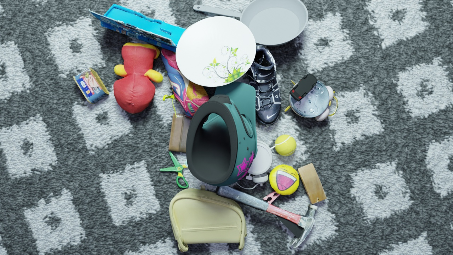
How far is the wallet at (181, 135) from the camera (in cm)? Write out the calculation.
Endpoints: (182, 114), (176, 151)
Physical size ≈ 11.7 cm
Size in the image = √((182 - 176)² + (151 - 114)²) = 37 px
Focal length ≈ 320 px
Depth = focal length × physical size / size in the image = 320 × 11.7 / 37 = 101.2 cm
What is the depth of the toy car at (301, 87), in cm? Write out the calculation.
Endpoints: (293, 97), (314, 76)
Physical size ≈ 8.9 cm
Size in the image = √((314 - 293)² + (97 - 76)²) = 30 px
Depth = focal length × physical size / size in the image = 320 × 8.9 / 30 = 94.9 cm
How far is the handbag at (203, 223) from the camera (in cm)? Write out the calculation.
Endpoints: (170, 220), (245, 220)
Physical size ≈ 22.6 cm
Size in the image = 245 - 170 = 75 px
Depth = focal length × physical size / size in the image = 320 × 22.6 / 75 = 96.4 cm
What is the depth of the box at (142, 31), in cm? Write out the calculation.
Endpoints: (88, 10), (178, 41)
Physical size ≈ 28.0 cm
Size in the image = √((178 - 88)² + (41 - 10)²) = 95 px
Depth = focal length × physical size / size in the image = 320 × 28.0 / 95 = 94.3 cm
